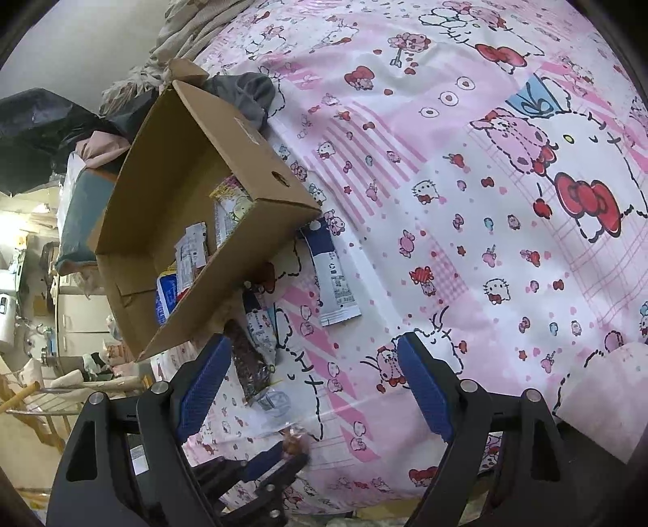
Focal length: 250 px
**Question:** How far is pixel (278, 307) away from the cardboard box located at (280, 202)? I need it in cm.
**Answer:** 11.3 centimetres

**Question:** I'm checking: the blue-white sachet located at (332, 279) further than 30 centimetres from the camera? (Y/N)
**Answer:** N

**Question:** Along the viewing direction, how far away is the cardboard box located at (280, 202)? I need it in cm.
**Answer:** 15.5 centimetres

